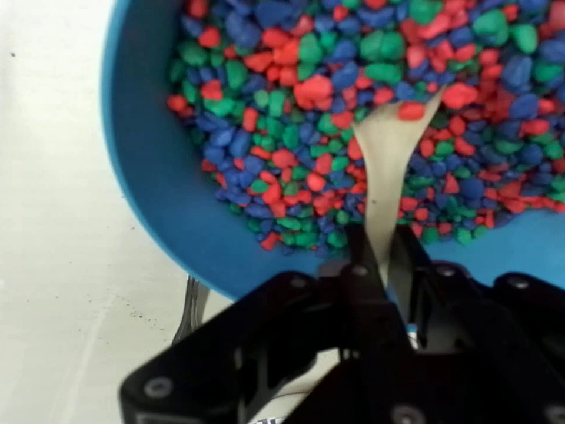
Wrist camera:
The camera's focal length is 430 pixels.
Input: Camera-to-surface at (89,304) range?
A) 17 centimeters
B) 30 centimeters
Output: B)
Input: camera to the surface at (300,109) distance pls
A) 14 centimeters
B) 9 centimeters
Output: A)
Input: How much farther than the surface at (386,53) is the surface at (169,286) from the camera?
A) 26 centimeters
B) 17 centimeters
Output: B)
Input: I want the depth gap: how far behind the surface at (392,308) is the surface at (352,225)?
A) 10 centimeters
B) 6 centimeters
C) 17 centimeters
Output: B)
